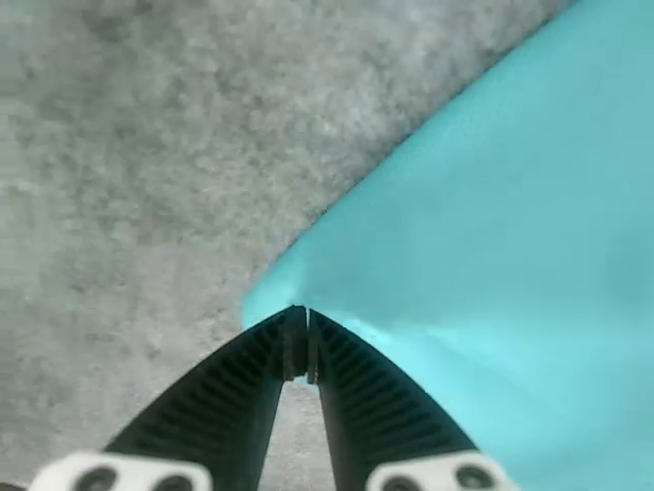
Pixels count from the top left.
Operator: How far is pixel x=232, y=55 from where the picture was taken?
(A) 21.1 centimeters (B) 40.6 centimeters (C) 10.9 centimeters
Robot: (C) 10.9 centimeters
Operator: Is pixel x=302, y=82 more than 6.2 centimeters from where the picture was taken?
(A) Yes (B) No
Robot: (A) Yes
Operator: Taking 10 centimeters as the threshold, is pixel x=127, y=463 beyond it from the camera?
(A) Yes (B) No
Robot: (B) No
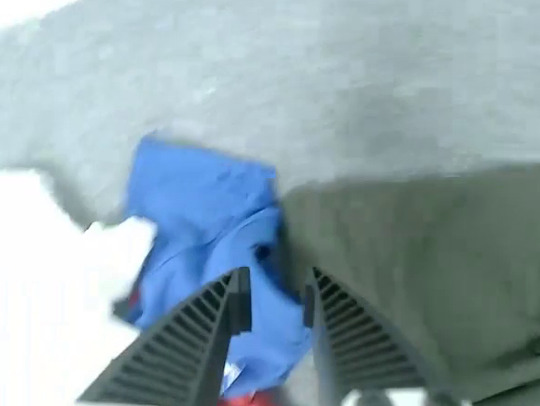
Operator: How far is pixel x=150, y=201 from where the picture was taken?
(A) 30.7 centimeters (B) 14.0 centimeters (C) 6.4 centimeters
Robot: (A) 30.7 centimeters
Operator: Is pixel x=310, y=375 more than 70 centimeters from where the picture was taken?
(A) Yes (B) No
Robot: (B) No
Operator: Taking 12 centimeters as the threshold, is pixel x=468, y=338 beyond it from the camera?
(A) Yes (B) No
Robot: (A) Yes
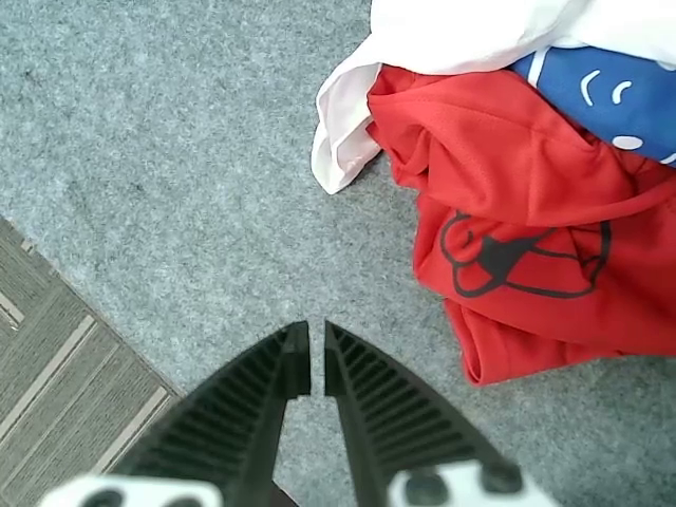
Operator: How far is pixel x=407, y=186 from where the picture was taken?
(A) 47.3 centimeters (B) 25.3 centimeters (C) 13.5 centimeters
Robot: (B) 25.3 centimeters
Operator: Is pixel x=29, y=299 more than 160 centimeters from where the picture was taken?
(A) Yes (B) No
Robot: (B) No
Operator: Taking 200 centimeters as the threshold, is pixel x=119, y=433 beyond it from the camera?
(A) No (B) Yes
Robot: (A) No
